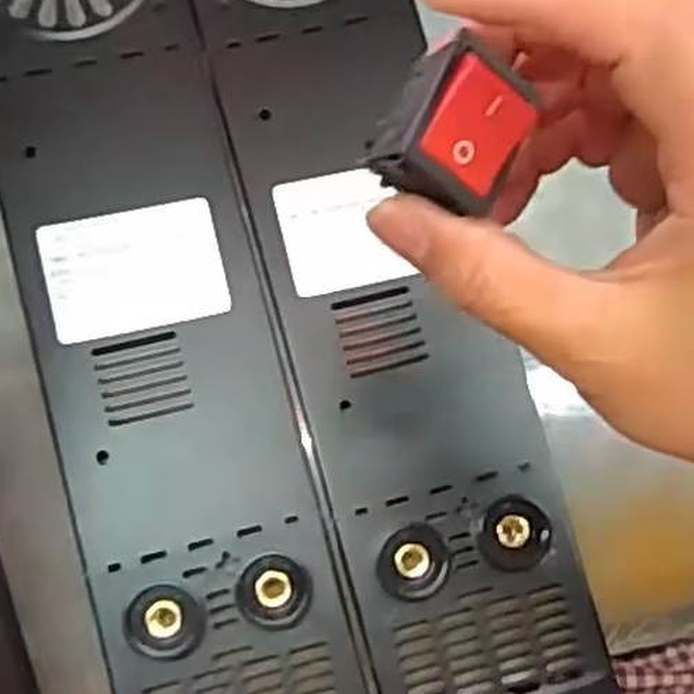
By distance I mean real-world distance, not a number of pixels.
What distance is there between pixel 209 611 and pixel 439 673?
0.097m

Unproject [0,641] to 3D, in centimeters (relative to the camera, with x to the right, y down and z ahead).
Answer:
(-11.5, 9.8, 32.6)

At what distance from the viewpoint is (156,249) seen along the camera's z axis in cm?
42.1

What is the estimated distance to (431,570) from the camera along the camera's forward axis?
1.279 feet

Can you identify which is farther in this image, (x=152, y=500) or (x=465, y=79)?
(x=152, y=500)

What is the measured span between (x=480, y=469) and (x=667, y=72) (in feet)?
0.811

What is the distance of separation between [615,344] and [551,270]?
0.072 ft

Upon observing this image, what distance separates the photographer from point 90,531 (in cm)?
39.3

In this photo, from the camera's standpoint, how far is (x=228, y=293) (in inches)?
16.48

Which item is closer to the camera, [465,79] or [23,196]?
[465,79]

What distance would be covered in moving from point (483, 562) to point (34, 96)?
0.900 ft

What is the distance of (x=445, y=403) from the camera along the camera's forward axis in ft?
1.350

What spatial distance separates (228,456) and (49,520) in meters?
0.075

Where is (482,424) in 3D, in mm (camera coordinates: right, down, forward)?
(58, 34, 410)

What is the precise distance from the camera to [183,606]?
38.6 cm

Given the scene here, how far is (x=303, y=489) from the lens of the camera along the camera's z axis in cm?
40.4

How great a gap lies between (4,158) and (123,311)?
3.29 inches

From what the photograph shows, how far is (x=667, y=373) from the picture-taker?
218 millimetres

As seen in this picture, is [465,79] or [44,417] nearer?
[465,79]

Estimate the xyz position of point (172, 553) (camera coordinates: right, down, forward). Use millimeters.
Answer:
(-70, 84, 392)

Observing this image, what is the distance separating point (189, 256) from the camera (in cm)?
42.1
